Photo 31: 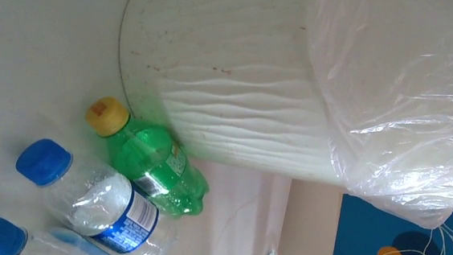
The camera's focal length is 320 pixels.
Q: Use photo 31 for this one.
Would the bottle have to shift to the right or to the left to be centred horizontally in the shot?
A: Right.
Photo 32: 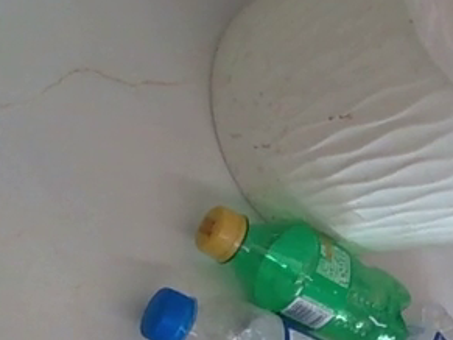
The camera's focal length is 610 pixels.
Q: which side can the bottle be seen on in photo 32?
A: Right.
